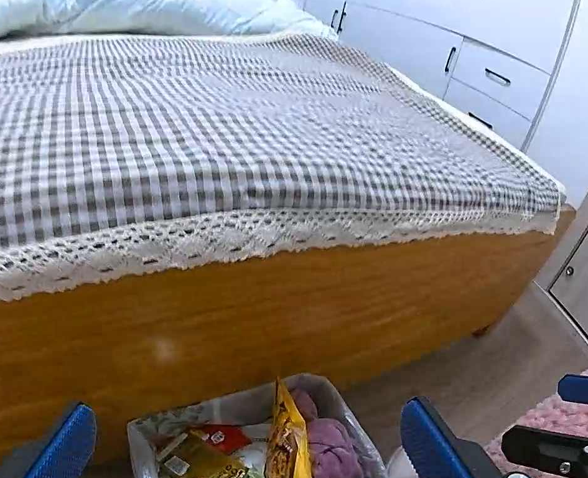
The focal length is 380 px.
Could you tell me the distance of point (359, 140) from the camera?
41.2 centimetres

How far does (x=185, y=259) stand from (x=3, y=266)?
126 millimetres

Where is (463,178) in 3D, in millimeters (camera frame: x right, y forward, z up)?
(210, 441, 80)

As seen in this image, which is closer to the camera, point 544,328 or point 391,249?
point 391,249

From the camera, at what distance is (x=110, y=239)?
0.756 feet

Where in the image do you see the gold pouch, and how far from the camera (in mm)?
[211,473], 337 mm

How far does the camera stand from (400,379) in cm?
73.4

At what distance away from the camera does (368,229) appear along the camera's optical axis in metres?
0.349

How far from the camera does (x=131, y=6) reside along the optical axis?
86.7 centimetres

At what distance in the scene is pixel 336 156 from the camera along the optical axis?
0.348 m

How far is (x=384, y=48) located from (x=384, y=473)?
6.071 feet

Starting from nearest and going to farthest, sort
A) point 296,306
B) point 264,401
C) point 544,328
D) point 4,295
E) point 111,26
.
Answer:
1. point 4,295
2. point 296,306
3. point 264,401
4. point 111,26
5. point 544,328

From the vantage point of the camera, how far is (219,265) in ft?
0.925

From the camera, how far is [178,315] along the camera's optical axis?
0.294 metres

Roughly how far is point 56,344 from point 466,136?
0.737m

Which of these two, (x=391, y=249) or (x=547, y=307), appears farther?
(x=547, y=307)

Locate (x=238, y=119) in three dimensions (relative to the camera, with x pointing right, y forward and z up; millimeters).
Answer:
(-52, 360, 118)

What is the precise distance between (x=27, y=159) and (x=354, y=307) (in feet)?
1.175
